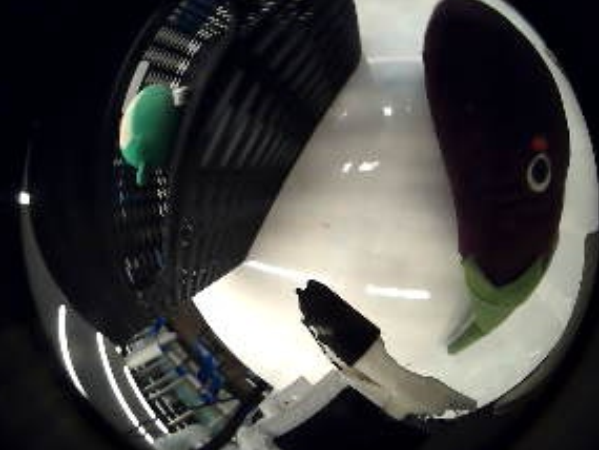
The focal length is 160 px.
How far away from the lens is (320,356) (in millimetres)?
140

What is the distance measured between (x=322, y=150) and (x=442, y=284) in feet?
0.410

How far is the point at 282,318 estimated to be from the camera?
0.500 ft

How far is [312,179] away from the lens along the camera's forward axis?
0.110 metres

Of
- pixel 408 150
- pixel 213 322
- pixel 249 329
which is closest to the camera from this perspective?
pixel 408 150

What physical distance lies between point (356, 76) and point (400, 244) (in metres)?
0.121

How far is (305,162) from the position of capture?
110 millimetres

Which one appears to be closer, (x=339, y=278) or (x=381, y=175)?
(x=381, y=175)

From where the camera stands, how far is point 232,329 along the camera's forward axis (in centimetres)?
21.5

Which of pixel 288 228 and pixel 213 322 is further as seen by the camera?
pixel 213 322

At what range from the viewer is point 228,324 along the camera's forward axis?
21.8 centimetres

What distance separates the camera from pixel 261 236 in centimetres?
14.3

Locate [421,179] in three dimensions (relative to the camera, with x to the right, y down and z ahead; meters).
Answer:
(0.072, -0.026, 0.075)

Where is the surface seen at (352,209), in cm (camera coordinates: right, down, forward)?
(3.4, -1.0, 10.0)

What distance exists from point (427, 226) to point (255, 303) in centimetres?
18.1

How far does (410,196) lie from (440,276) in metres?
0.058

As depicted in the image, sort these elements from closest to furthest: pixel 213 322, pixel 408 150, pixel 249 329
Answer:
1. pixel 408 150
2. pixel 249 329
3. pixel 213 322

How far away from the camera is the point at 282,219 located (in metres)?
0.128

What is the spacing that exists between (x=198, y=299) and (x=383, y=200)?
1.095ft

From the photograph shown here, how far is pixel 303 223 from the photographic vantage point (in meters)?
0.120

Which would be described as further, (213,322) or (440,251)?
(213,322)

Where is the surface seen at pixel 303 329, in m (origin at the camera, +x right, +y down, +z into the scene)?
(0.003, 0.104, 0.142)

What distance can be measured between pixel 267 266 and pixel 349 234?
8.3 centimetres
